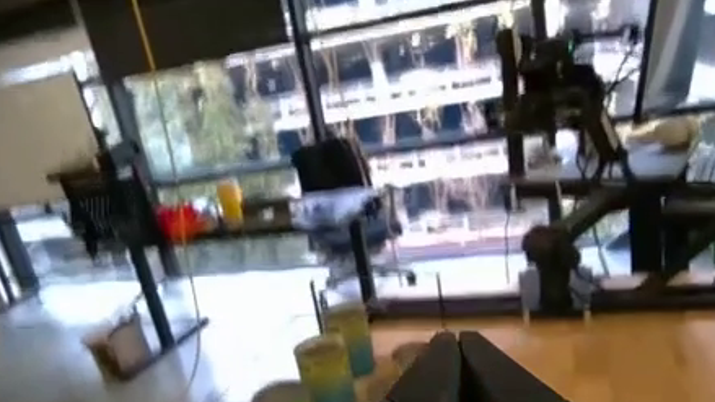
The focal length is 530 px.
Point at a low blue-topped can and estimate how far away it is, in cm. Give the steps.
Location: (346, 321)
Edge pixels: (342, 303), (356, 377)
Apparent span = sqrt((356 - 342)^2 + (377 - 303)^2) = 75 px
True span: about 11.0 cm
Distance = focal length * true span / apparent span = 530 * 11.0 / 75 = 77.7 cm
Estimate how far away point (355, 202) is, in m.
2.64
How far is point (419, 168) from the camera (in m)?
3.79
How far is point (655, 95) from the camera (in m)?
1.28
